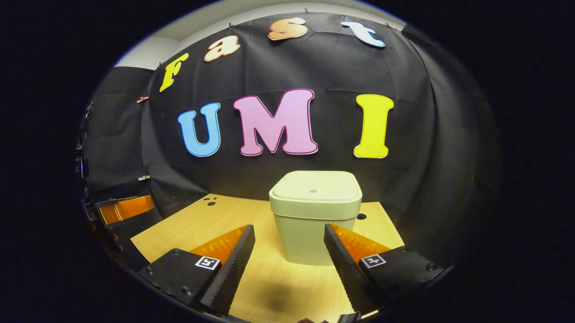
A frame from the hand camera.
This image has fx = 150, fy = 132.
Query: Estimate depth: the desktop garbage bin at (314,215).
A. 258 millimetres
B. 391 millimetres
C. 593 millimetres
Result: A.
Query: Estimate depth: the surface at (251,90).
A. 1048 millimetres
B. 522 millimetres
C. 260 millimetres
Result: B.
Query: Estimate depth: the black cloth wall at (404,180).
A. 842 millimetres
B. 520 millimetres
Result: B.
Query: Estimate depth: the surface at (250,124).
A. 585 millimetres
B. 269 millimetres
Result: A.
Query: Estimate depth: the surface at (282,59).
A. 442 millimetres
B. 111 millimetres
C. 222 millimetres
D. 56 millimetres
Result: A.
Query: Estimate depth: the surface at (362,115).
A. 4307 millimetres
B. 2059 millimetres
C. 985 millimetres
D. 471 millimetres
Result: D.
